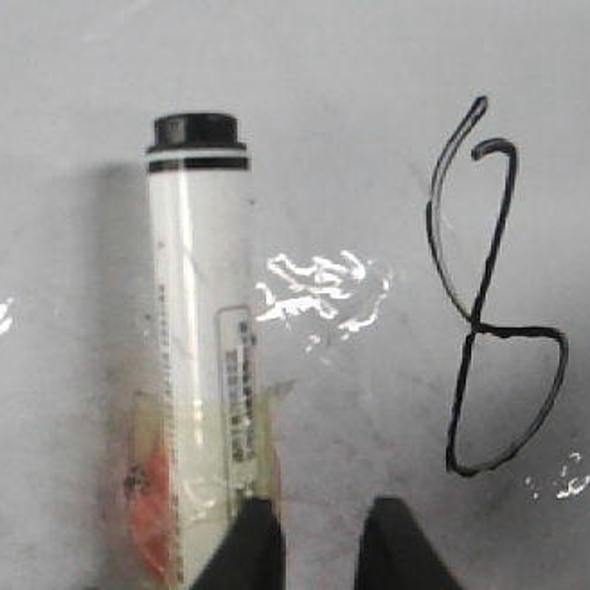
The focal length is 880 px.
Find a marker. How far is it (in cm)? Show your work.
Position in the image: (195, 160)
Endpoints: (161, 356), (255, 351)
Size in pixels = √((255 - 161)² + (356 - 351)²) = 94 px
Actual size ≈ 1.4 cm
Depth = focal length × actual size / size in pixels = 880 × 1.4 / 94 = 13.1 cm
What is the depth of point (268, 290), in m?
0.171
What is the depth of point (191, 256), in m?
0.132
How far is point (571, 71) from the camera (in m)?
0.228
